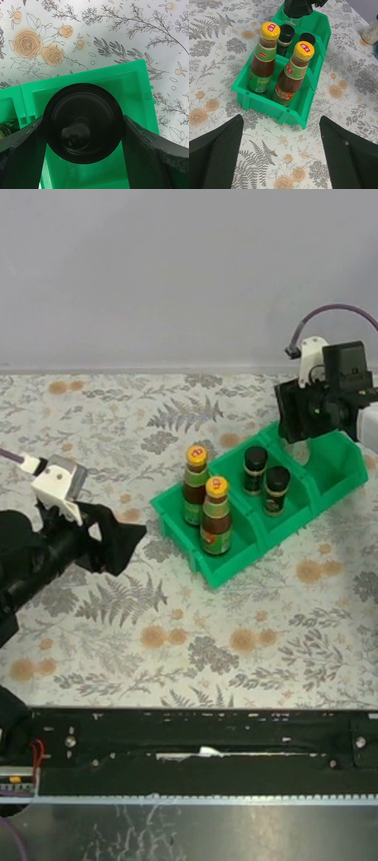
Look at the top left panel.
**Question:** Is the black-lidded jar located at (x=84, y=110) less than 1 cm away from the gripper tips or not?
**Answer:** No

